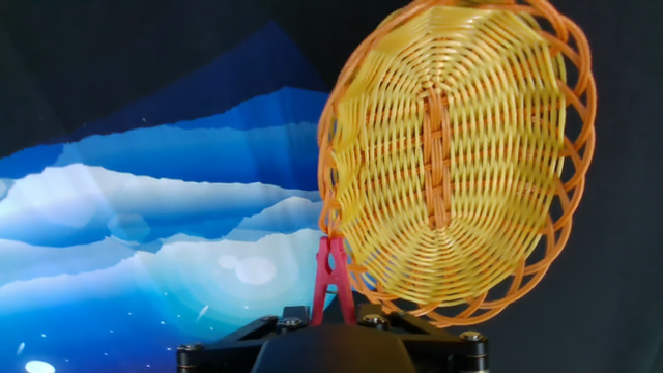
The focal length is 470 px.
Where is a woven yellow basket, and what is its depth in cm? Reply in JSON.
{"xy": [455, 155], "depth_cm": 28.5}
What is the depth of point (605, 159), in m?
0.307
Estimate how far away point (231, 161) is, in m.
0.287
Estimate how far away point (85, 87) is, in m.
0.253
